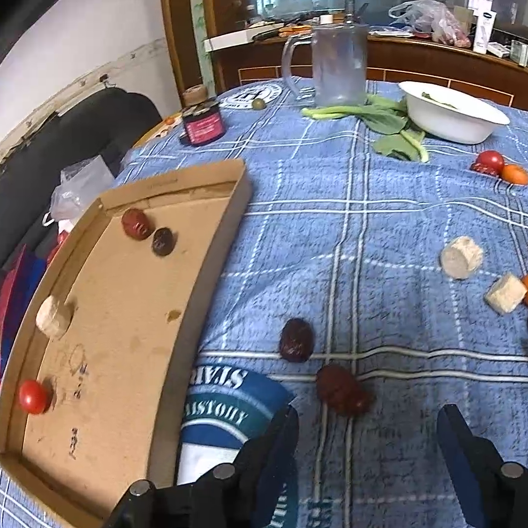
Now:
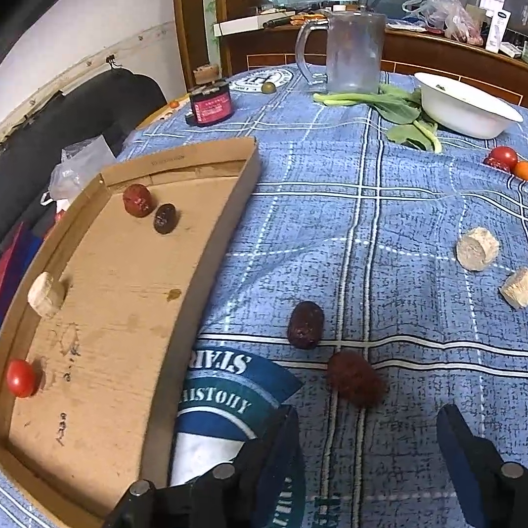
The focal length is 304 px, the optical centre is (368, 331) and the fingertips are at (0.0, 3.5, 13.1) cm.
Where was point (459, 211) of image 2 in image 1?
[444, 220]
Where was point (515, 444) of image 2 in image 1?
[501, 447]
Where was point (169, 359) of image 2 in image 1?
[171, 376]
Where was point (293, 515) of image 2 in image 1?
[288, 517]
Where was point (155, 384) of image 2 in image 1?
[158, 400]
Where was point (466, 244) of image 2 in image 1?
[450, 254]
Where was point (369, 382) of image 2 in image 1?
[355, 393]
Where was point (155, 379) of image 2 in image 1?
[158, 396]
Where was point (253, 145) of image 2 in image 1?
[243, 166]
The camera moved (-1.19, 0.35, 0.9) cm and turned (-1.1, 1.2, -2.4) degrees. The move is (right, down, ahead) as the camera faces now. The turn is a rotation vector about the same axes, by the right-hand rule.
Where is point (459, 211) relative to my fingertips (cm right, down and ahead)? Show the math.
Same point in image 1: (444, 220)
Lens distortion: too large to triangulate
Depth by eye ≈ 22.0 cm
Right of the camera ≈ 7.2 cm
Down from the camera ≈ -9.5 cm
Offset = (right, down, depth) - fingertips = (7.2, -9.5, 22.0) - (0.0, 3.5, 13.1) = (7.2, -13.0, 8.9) cm
Between the fingers? no
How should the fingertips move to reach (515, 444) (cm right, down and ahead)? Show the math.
Same point in image 1: (501, 447)
Lens distortion: too large to triangulate
Depth by eye ≈ 14.9 cm
Right of the camera ≈ 8.3 cm
Down from the camera ≈ 6.4 cm
Offset = (right, down, depth) - fingertips = (8.3, 6.4, 14.9) - (0.0, 3.5, 13.1) = (8.3, 2.9, 1.8) cm
Between the fingers? no
